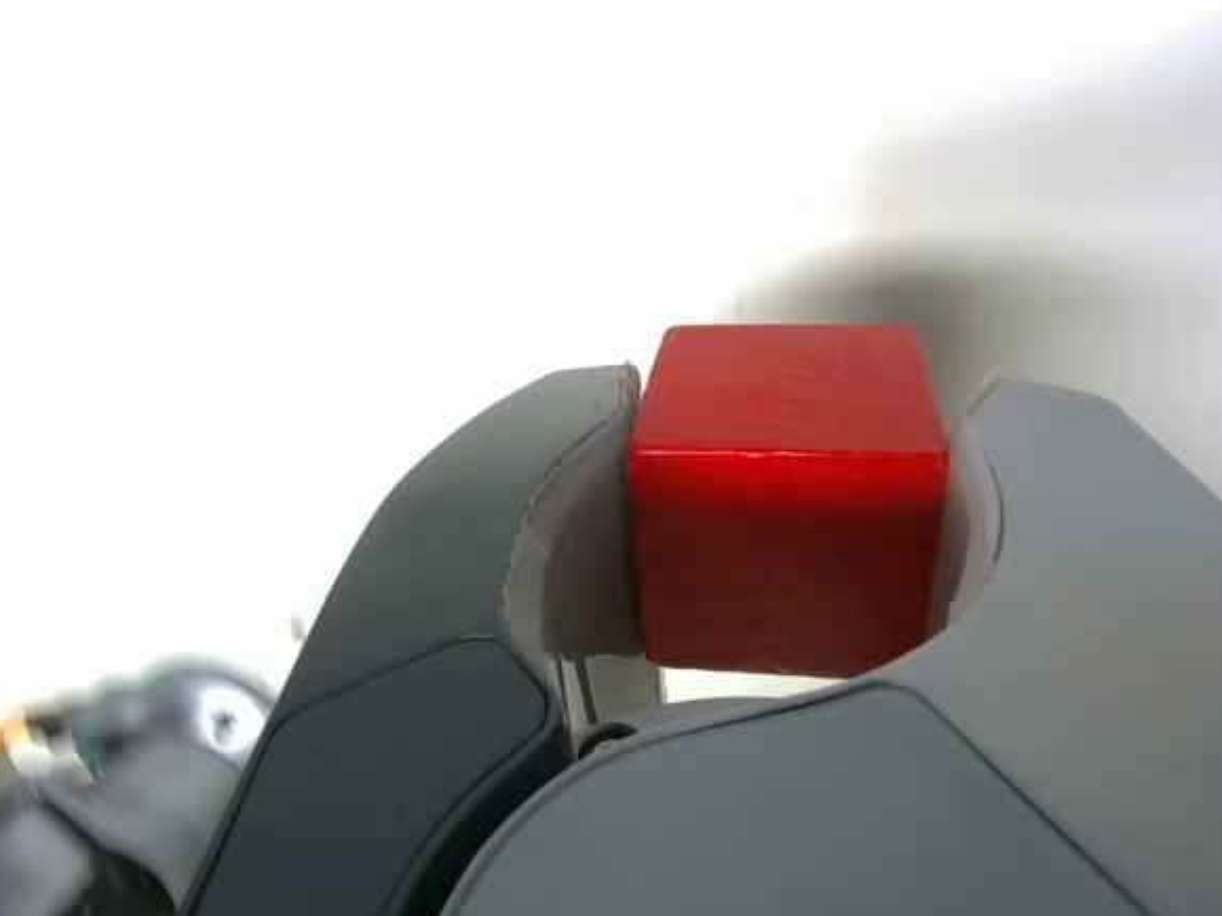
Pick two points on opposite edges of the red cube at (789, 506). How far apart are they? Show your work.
True size ~ 5.2 cm
Edges: (789, 326), (789, 672)
Size in the image = 672 - 326 = 346 px
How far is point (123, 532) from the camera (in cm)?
36.1
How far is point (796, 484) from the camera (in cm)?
10.3
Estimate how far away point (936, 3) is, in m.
0.206
